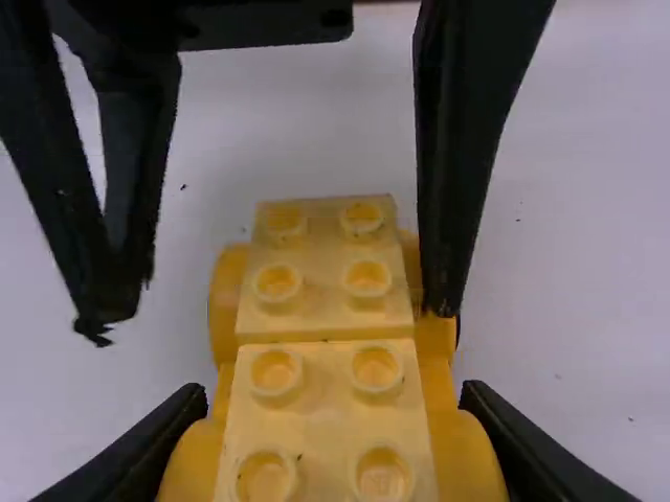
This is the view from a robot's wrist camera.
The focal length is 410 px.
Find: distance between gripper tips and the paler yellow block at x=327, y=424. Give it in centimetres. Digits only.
3.2
